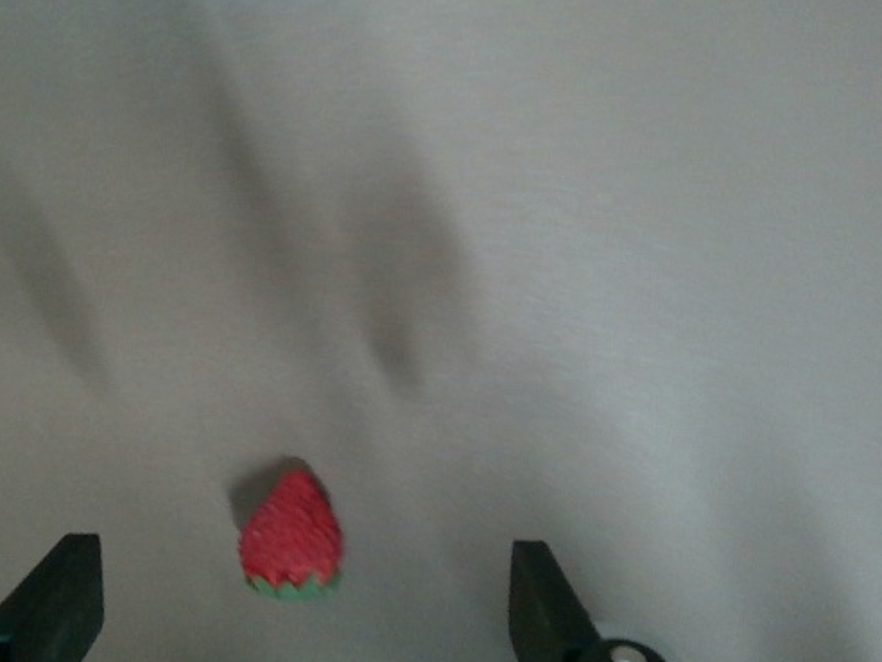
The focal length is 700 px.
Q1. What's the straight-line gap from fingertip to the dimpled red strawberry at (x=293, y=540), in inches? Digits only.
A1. 1.3

